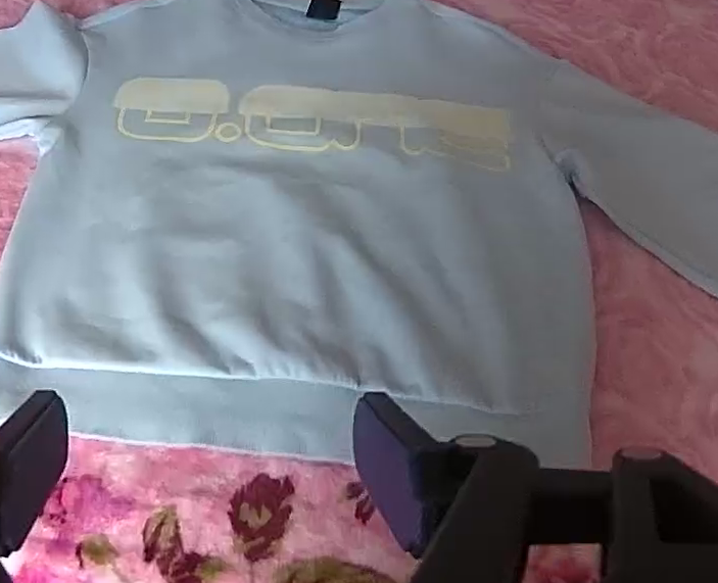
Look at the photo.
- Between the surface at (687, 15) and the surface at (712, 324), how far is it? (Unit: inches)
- 19.4 inches
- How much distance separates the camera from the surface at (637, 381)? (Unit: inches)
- 22.8 inches
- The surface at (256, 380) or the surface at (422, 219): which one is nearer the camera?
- The surface at (256, 380)
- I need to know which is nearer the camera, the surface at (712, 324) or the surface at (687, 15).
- The surface at (712, 324)
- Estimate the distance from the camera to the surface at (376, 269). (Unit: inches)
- 23.8 inches
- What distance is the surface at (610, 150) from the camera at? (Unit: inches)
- 28.0 inches
